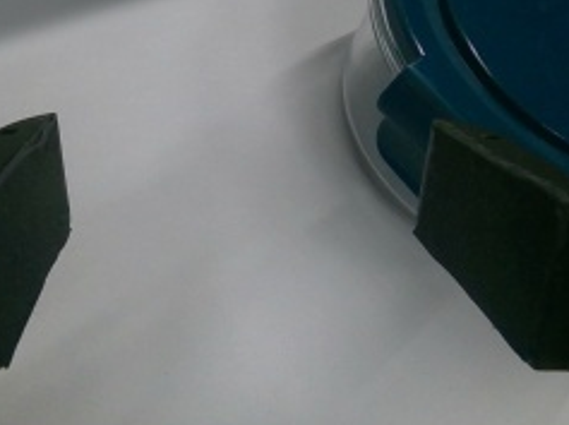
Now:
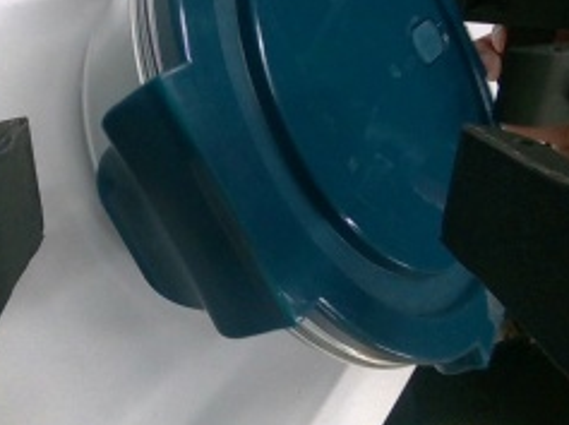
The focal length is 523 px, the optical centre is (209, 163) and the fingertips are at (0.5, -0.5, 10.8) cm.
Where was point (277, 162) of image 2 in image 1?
[504, 110]
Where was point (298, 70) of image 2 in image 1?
[504, 54]
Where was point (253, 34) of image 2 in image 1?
[462, 39]
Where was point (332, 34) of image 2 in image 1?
[528, 24]
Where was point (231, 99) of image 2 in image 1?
[458, 77]
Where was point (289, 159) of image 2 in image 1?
[513, 108]
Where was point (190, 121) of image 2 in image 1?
[435, 87]
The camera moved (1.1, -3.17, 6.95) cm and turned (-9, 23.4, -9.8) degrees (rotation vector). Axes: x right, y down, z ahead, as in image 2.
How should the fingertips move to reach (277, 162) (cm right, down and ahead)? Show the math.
In image 1: (504, 110)
Lens distortion: small
With the camera's turn undone = (504, 110) rotated by (9, -23.4, 9.8) degrees = (278, 66)
Disparity in y = 66 - 162 = -96 px
Pixels from centre = 66 - 163 = -97 px
Depth = (focal length * move down - pixels from centre * move ahead) / disparity = (523 * (-3.17) - (-97) * 6.95) / (-96) = (-1657.91 - (-674.15)) / (-96) = -983.76 / (-96) = 10.2 cm
Right of the camera = (x - centre x) * depth / focal length = (277 - 209) * 10.2 / 523 = 1.3 cm
Down from the camera = (y - centre y) * depth / focal length = (162 - 163) * 10.2 / 523 = 0.0 cm
Offset = (right, down, depth) - fingertips = (1.3, 0.0, 10.2) - (0.5, -0.5, 10.8) = (0.8, 0.5, -0.6) cm
Is that point where the fingertips would close? yes
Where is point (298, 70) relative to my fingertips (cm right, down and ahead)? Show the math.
In image 1: (504, 54)
Lens distortion: small
With the camera's turn undone = (504, 54) rotated by (9, -23.4, 9.8) degrees = (289, 15)
Disparity in y = 15 - 70 = -55 px
Pixels from centre = 15 - 163 = -148 px
Depth = (focal length * move down - pixels from centre * move ahead) / disparity = (523 * (-3.17) - (-148) * 6.95) / (-55) = (-1657.91 - (-1028.6)) / (-55) = -629.31 / (-55) = 11.4 cm
Right of the camera = (x - centre x) * depth / focal length = (298 - 209) * 11.4 / 523 = 1.9 cm
Down from the camera = (y - centre y) * depth / focal length = (70 - 163) * 11.4 / 523 = -2.0 cm
Offset = (right, down, depth) - fingertips = (1.9, -2.0, 11.4) - (0.5, -0.5, 10.8) = (1.4, -1.5, 0.6) cm
Is that point where the fingertips would close? maybe
